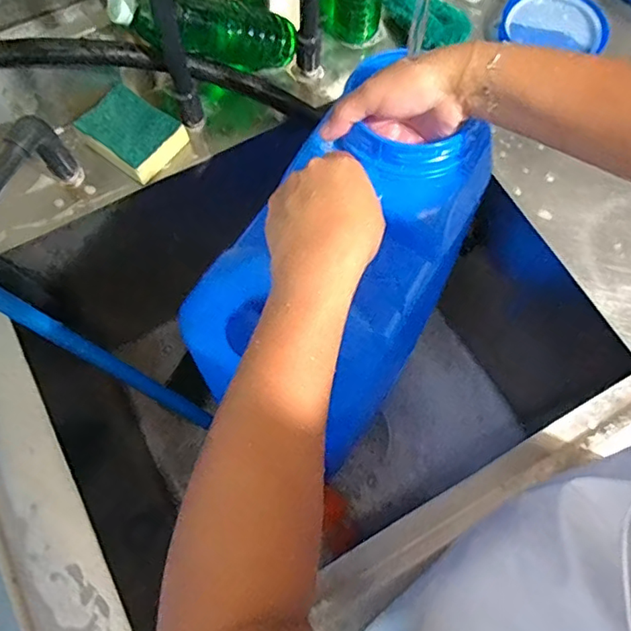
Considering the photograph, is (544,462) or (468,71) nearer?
(468,71)

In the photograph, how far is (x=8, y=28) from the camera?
2.059ft

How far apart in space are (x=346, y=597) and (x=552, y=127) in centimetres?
40.5

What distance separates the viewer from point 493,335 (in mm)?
874

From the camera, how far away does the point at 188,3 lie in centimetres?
52.3

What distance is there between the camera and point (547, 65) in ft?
1.191

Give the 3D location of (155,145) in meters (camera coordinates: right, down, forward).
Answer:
(-0.171, -0.182, 0.574)

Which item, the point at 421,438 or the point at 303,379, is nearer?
the point at 303,379

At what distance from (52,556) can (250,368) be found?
0.308 metres

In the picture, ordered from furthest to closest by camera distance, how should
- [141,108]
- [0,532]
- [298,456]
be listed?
[141,108]
[0,532]
[298,456]

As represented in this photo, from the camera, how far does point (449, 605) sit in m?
0.279

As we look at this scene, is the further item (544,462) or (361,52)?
(361,52)

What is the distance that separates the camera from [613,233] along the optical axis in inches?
22.75

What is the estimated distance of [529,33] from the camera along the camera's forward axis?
0.658 m

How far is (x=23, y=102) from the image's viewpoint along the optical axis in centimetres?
56.3

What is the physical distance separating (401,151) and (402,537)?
1.111 feet

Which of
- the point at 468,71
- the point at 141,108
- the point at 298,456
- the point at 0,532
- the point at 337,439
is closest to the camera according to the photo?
the point at 298,456

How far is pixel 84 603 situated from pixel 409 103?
0.481 meters

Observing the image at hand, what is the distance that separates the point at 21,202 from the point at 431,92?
1.477 ft

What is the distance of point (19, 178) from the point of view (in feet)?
1.951

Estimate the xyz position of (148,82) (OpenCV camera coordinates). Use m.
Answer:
(-0.192, -0.268, 0.617)

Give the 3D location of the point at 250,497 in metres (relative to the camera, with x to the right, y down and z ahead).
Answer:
(-0.032, 0.090, 0.266)

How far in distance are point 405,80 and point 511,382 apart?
1.919 feet
